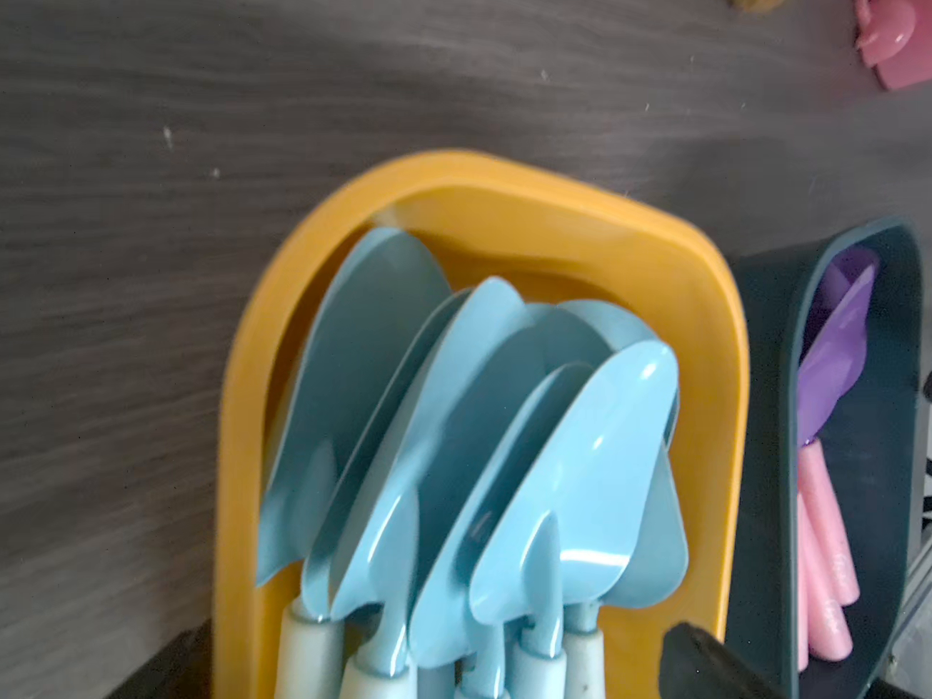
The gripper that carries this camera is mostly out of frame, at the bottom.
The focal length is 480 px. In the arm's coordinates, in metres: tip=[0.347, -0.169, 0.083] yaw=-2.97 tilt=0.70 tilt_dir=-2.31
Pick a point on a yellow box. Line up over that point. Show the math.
Yellow box: pixel (588, 226)
Where the gripper would land: (315, 547)
Error right in the image ≈ 0.047 m
Error up in the image ≈ 0.085 m
Image right, in the arm's axes = (cos(yaw), sin(yaw)) = (cos(-2.97), sin(-2.97)) = (-0.985, -0.171)
Image up, in the arm's axes = (-sin(yaw), cos(yaw)) = (0.171, -0.985)
Move = error right × image right + error up × image up = 0.047 × (-0.985, -0.171) + 0.085 × (0.171, -0.985) = (-0.032, -0.092) m
New position = tip + move = (0.347, -0.169) + (-0.032, -0.092) = (0.315, -0.261) m
Length of the move = √((-0.032)² + (-0.092)²) = 0.097 m
Lined up before the move (within 0.02 m)? 0.097 ≥ 0.02, so no
